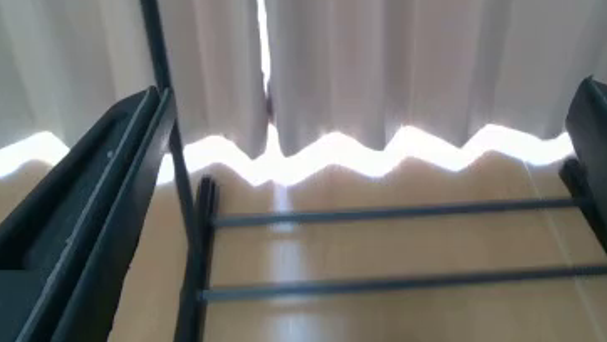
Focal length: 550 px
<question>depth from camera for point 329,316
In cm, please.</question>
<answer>90.0 cm</answer>
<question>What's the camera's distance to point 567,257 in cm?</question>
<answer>95.4 cm</answer>
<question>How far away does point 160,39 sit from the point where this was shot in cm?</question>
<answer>70.4 cm</answer>
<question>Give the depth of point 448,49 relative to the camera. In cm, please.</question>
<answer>99.8 cm</answer>
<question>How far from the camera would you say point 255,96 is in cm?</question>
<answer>107.6 cm</answer>
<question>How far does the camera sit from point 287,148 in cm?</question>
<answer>114.7 cm</answer>
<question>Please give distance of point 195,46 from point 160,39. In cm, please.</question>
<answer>36.7 cm</answer>
